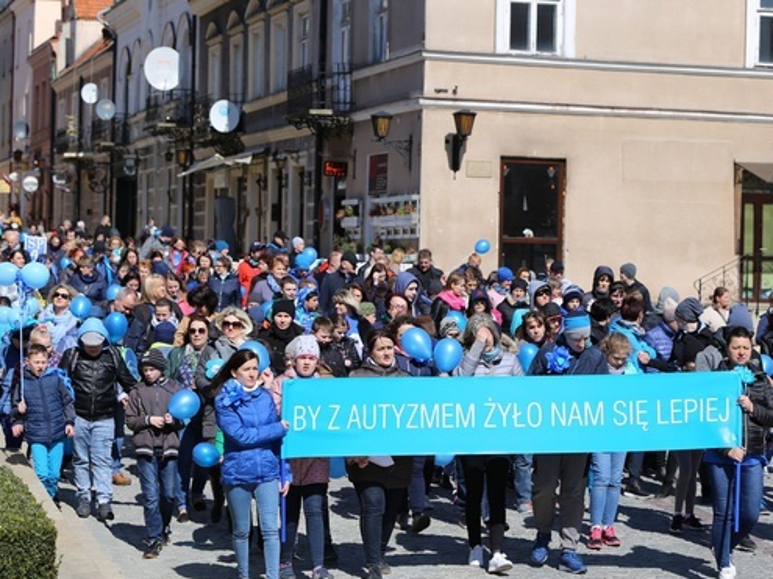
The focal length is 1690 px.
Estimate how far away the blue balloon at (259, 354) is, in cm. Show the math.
Endpoints: (243, 341), (269, 367)
Real size ~ 24.8 cm
Size in pixels = sqrt((269 - 243)**2 + (367 - 341)**2) = 37 px
Distance = focal length * real size / size in pixels = 1690 * 24.8 / 37 = 1132.8 cm
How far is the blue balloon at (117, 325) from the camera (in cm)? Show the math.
Endpoints: (116, 311), (116, 344)
Real size ~ 31.2 cm
Size in pixels = 344 - 311 = 33 px
Distance = focal length * real size / size in pixels = 1690 * 31.2 / 33 = 1597.8 cm
